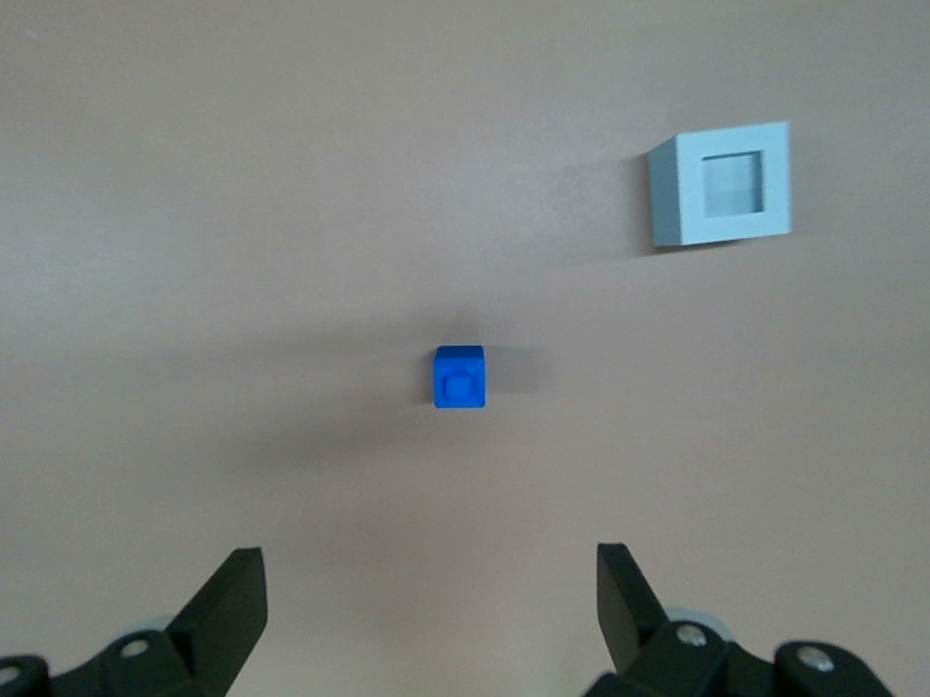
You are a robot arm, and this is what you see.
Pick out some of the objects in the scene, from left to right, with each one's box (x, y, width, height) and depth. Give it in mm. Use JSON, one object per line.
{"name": "blue block", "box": [433, 346, 54, 62], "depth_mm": 499}
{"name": "blue block", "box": [648, 122, 142, 125], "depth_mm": 471}

